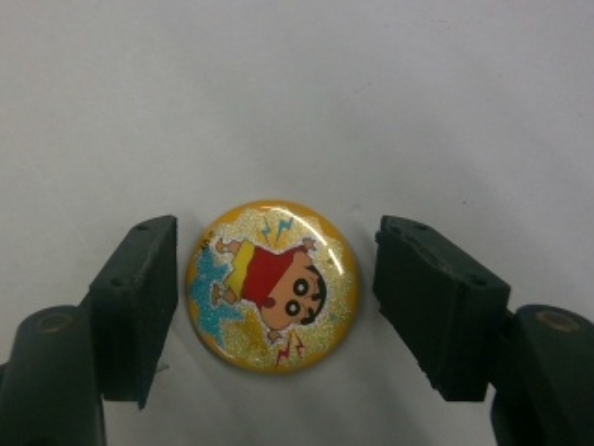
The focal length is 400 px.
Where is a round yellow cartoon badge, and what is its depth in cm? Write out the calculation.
Position in the image: (271, 283)
Endpoints: (188, 287), (357, 287)
Apparent size = 357 - 188 = 169 px
Actual size: about 3.8 cm
Distance = focal length * actual size / apparent size = 400 * 3.8 / 169 = 9.0 cm
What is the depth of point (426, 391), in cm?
10.1
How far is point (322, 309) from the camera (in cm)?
8.8
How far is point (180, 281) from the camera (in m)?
0.094
